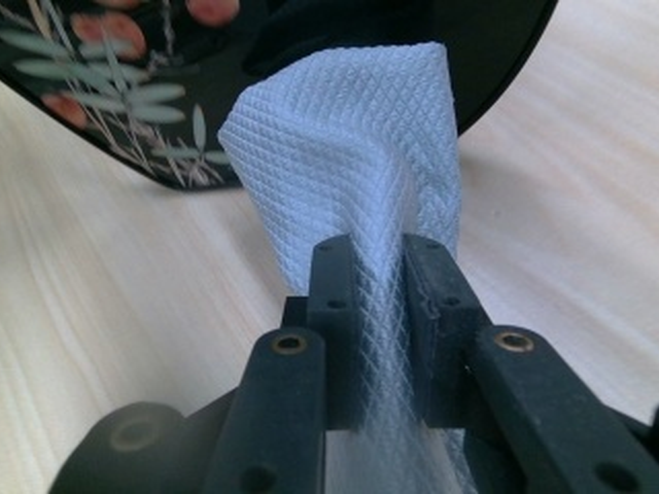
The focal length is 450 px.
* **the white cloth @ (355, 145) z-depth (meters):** 0.104
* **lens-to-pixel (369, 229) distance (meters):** 0.100
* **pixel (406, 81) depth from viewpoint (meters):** 0.101
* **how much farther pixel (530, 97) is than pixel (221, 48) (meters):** 0.048
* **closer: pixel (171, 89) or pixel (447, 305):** pixel (447, 305)
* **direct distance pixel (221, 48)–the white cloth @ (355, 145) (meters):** 0.061
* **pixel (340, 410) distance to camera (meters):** 0.080
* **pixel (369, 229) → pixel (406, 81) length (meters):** 0.035
